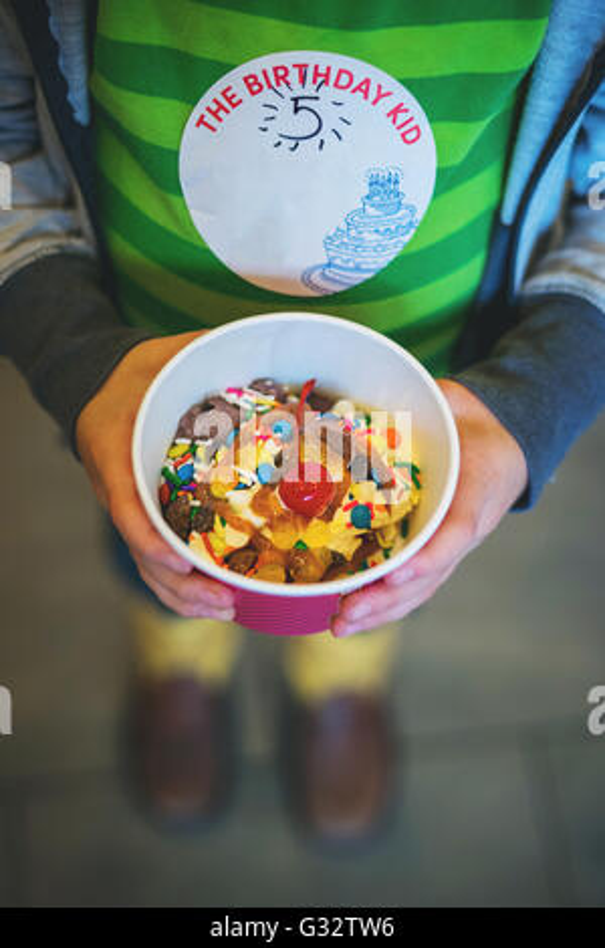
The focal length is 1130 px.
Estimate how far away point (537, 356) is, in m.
0.49
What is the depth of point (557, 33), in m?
0.43
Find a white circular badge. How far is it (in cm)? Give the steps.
Location: (307, 170)
Edge pixels: (182, 180), (434, 160)
Apparent span = √((434 - 182)² + (180 - 160)²) = 253 px
Real span ≈ 10.1 cm
Depth = focal length · real span / apparent span = 1130 · 10.1 / 253 = 45.1 cm
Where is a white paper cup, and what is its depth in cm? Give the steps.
Location: (331, 370)
Edge pixels: (222, 329), (396, 567)
Apparent span = √((396 - 222)² + (567 - 329)²) = 295 px
Real span ≈ 11.7 cm
Depth = focal length · real span / apparent span = 1130 · 11.7 / 295 = 44.8 cm
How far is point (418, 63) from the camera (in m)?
0.43
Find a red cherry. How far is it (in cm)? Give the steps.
Location: (307, 489)
Edge pixels: (281, 495), (333, 485)
Apparent span = √((333 - 281)² + (495 - 485)²) = 53 px
Real span ≈ 2.1 cm
Depth = focal length · real span / apparent span = 1130 · 2.1 / 53 = 44.8 cm
